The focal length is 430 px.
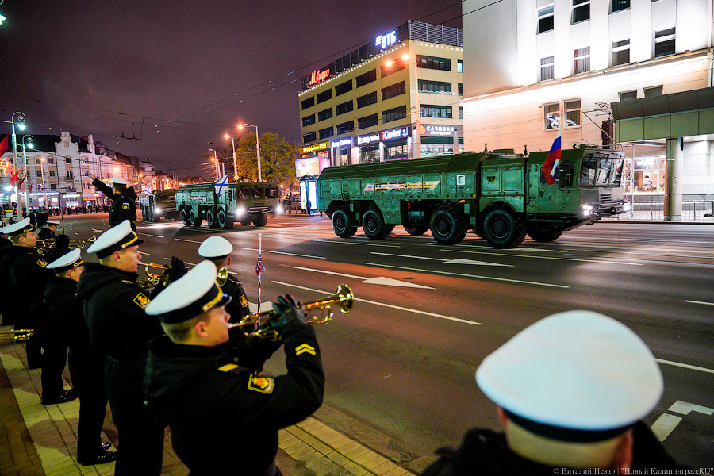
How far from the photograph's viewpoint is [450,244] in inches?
639

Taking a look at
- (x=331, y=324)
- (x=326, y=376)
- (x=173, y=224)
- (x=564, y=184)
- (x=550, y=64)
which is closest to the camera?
(x=326, y=376)

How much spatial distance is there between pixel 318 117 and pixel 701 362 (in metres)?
66.7

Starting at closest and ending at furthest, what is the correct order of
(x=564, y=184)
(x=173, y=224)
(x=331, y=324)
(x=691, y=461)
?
(x=691, y=461) < (x=331, y=324) < (x=564, y=184) < (x=173, y=224)

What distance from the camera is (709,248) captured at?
1342 cm

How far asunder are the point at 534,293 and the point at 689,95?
19701mm

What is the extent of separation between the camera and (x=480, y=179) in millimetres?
15680

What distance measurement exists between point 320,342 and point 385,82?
52539mm

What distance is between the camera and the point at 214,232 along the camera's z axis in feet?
86.9

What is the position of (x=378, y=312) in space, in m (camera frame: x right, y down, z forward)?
(0.41, 1.39, 8.15)

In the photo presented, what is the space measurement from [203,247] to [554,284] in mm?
7826

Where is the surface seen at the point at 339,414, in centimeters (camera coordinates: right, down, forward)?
(-18, 183, 450)

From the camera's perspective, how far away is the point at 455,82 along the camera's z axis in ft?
179

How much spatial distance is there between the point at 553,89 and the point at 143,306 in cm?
3189

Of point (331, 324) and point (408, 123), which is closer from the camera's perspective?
point (331, 324)

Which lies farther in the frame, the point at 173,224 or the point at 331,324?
the point at 173,224

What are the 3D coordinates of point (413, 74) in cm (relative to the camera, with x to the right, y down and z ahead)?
(666, -1924, 5109)

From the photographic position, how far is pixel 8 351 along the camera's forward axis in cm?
664

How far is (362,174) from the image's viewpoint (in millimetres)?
19531

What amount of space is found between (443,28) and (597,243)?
154 ft

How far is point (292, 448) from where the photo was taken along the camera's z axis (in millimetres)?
3805

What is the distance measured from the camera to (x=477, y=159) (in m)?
15.8

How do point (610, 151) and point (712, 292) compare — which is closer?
point (712, 292)
